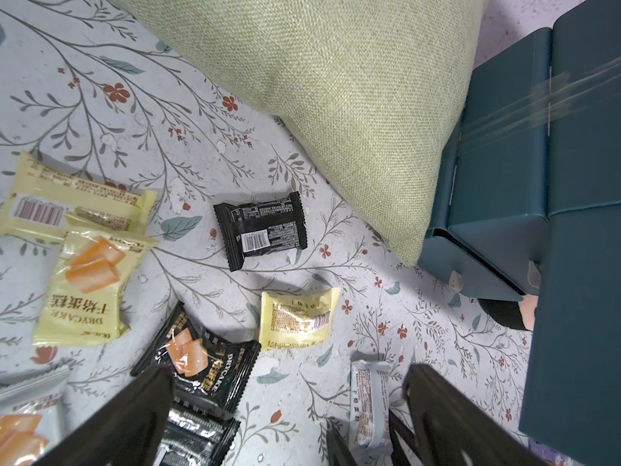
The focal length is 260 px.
The black packet seen at (262, 230) lies roughly 145mm from the fingertips.
The separation between the fingertips and the cushion seen at (344, 101) measures 157mm.
